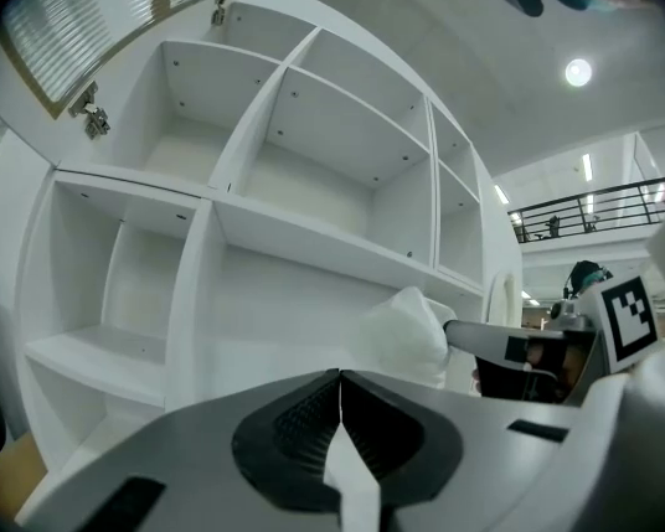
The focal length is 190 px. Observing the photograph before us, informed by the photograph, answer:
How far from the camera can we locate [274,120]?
40.3 centimetres

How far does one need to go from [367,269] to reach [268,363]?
346 mm

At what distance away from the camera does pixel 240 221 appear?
0.851 ft

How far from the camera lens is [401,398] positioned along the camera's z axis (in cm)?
6.6

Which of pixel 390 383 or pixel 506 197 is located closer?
pixel 390 383

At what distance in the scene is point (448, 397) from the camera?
0.061 m

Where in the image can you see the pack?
[407, 330]

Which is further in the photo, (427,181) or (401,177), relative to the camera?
(401,177)

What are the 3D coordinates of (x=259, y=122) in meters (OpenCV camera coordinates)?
(-0.136, -0.270, 0.292)

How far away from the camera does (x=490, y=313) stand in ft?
3.176

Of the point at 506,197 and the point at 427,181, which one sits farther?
the point at 506,197

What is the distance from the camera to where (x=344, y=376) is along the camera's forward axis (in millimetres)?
96

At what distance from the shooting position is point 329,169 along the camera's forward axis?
0.560 meters

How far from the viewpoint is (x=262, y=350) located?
1.411 feet

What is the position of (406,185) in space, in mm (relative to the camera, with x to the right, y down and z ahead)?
(204, -227, 480)

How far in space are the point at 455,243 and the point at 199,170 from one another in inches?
32.33

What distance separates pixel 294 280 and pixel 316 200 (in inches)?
9.57

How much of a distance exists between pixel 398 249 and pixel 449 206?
0.345 m
